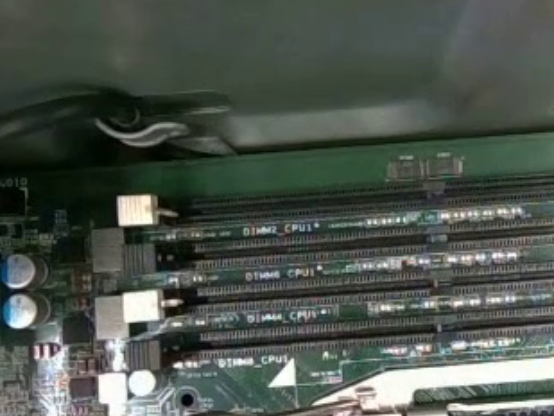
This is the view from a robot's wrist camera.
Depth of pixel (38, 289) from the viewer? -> It's 17.3 cm away.
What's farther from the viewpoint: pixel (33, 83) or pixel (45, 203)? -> Pixel (45, 203), by depth.
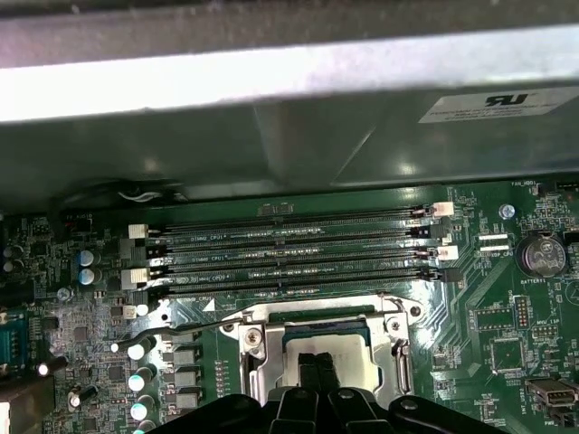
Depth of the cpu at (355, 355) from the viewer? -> It's 17.2 cm away.
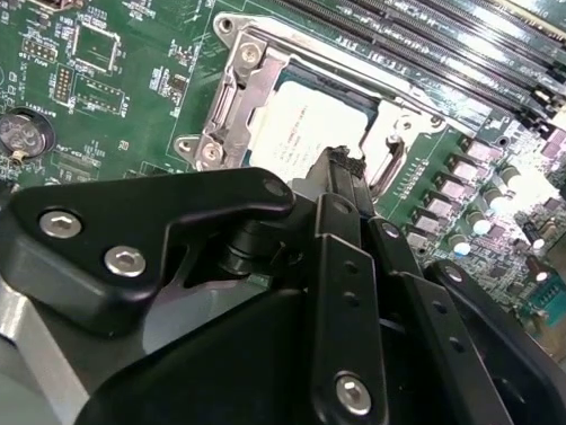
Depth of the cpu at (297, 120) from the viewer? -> It's 18.1 cm away.
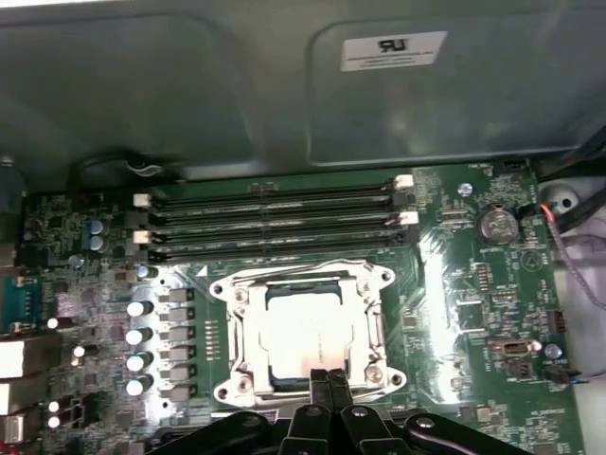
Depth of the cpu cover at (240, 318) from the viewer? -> It's 20.5 cm away.
